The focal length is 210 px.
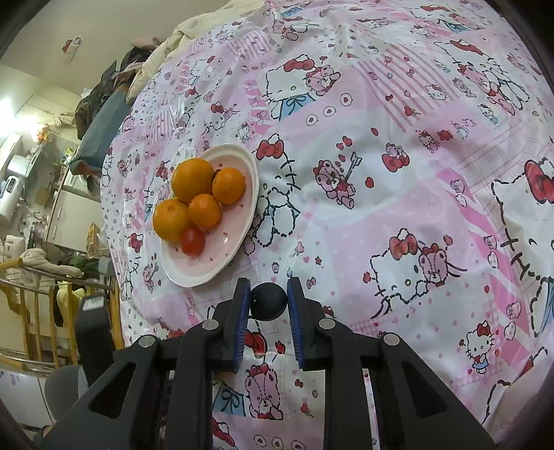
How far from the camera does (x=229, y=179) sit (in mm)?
242

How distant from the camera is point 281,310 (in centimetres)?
11.7

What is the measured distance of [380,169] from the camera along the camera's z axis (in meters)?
0.170

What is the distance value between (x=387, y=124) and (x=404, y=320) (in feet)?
0.568

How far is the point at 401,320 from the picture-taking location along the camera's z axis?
0.120 meters

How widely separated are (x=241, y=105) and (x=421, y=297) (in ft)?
1.143

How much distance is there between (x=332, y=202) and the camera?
193 mm

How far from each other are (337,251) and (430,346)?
0.113 m

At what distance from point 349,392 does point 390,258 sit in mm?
122

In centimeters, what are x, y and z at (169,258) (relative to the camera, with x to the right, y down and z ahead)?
(-14.5, 4.1, 28.7)

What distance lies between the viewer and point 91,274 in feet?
5.453

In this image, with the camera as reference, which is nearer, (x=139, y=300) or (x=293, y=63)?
(x=293, y=63)

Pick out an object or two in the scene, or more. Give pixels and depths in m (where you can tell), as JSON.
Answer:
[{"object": "red tomato", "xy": [193, 241], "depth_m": 0.264}, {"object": "dark round fruit", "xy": [268, 300], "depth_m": 0.114}, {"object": "Hello Kitty patterned cloth", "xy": [398, 194], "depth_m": 0.155}, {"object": "pink heart-shaped plate", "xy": [239, 239]}]

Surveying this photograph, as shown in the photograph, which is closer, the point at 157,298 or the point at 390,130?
the point at 390,130

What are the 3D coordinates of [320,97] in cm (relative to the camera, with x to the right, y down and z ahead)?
(6.0, -15.4, 20.7)

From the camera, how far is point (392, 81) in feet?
0.498

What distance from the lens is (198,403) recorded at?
0.131ft

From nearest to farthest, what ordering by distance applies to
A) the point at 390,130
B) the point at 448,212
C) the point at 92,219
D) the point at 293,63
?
the point at 448,212
the point at 390,130
the point at 293,63
the point at 92,219
